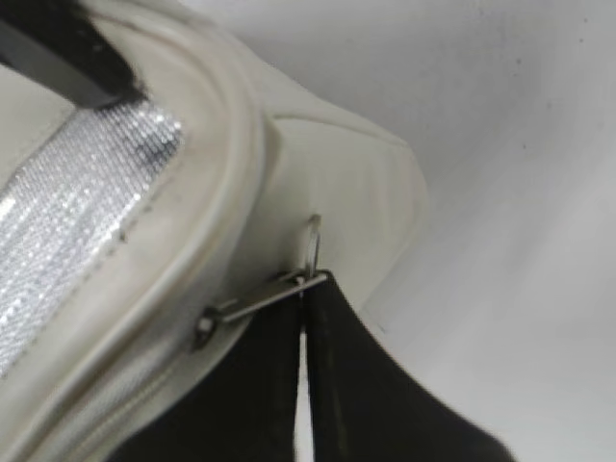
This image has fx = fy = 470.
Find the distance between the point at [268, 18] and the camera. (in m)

0.232m

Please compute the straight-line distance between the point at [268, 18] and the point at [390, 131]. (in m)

0.085m

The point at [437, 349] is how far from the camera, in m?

0.190m

